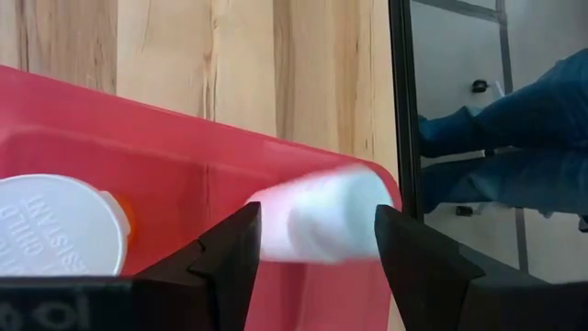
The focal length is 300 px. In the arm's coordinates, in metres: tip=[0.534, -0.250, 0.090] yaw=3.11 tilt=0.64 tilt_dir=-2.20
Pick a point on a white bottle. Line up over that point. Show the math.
White bottle: at (321, 219)
Spot straight below the gripper: (316, 220)
Error right in the picture ≈ 0.002 m
Error up in the picture ≈ 0.000 m
Picture right, in the arm's axes = (cos(yaw), sin(yaw)) = (cos(3.11), sin(3.11)) = (-1.000, 0.032)
Picture up, in the arm's axes = (-sin(yaw), cos(yaw)) = (-0.032, -1.000)
Move = error right * picture right + error up * picture up = 0.002 * (-1.000, 0.032) + 0.000 * (-0.032, -1.000) = (-0.002, 0.000) m
Target = tip + move = (0.534, -0.250) + (-0.002, 0.000) = (0.532, -0.250) m
Distance to move = sqrt((-0.002)^2 + 0.000^2) = 0.002 m
Already lined up (within 0.02 m)? 0.002 < 0.02, so yes
